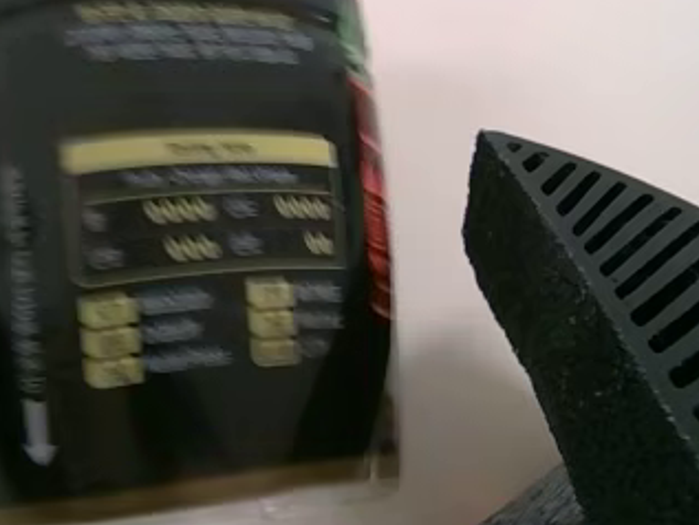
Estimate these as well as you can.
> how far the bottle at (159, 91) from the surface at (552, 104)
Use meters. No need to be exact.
0.15 meters.
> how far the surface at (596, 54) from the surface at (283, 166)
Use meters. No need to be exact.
0.16 meters.
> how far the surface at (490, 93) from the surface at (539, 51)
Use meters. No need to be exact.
0.02 meters.
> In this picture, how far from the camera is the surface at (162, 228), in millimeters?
98 millimeters.
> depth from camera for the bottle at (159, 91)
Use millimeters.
102 millimeters.
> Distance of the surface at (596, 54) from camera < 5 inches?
No.
